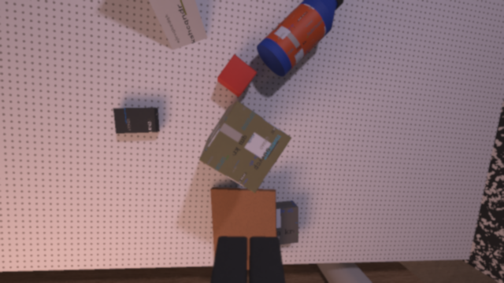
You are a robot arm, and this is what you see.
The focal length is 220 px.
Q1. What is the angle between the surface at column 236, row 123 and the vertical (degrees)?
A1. 90°

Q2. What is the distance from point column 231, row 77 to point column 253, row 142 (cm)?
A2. 16.8 centimetres

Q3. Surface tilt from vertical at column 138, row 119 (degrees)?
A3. 90°

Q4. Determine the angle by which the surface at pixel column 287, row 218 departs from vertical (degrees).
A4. 90°

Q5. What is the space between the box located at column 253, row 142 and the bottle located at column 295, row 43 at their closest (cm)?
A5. 9.2 centimetres

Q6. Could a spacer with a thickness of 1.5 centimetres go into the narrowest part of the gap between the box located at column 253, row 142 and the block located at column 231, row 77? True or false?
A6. true

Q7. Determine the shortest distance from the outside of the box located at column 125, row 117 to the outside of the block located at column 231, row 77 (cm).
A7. 11.1 centimetres

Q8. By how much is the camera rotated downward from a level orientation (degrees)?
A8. 79°

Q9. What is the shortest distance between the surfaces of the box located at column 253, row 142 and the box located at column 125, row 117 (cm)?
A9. 8.3 centimetres

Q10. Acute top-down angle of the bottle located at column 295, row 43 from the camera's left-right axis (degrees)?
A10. 44°

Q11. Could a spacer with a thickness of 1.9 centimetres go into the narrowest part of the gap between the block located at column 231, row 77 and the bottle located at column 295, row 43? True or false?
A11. true

